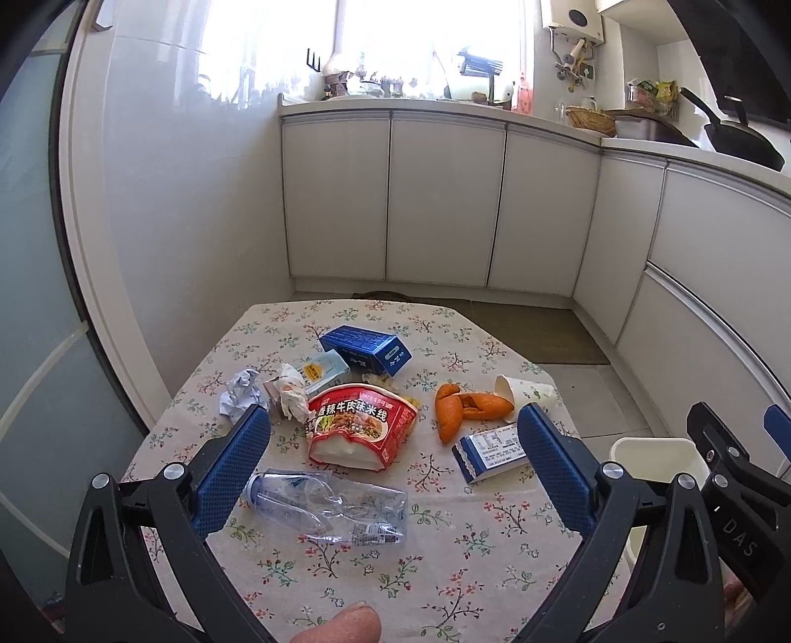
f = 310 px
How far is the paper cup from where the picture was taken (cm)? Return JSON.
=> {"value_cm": 38.2}
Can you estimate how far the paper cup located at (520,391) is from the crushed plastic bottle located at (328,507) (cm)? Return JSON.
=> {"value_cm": 28.2}
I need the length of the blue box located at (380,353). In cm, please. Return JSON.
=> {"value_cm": 14.0}
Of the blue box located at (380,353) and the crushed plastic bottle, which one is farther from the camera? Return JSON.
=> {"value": "blue box"}
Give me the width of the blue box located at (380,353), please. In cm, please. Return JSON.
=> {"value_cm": 6.0}
